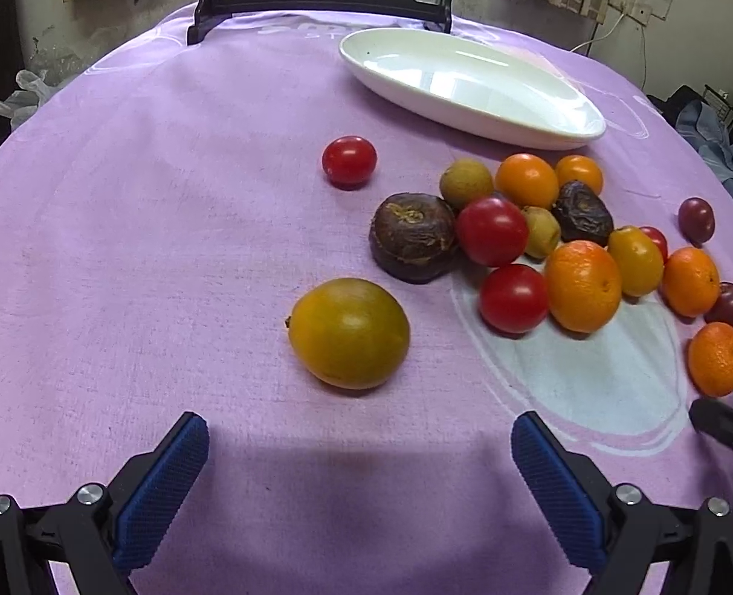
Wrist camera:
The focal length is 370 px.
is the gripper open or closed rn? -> open
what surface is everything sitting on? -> table with a light purple cloth
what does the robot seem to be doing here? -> picking up fruit, probably to plate it
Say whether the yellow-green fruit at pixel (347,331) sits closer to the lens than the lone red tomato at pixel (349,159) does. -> yes
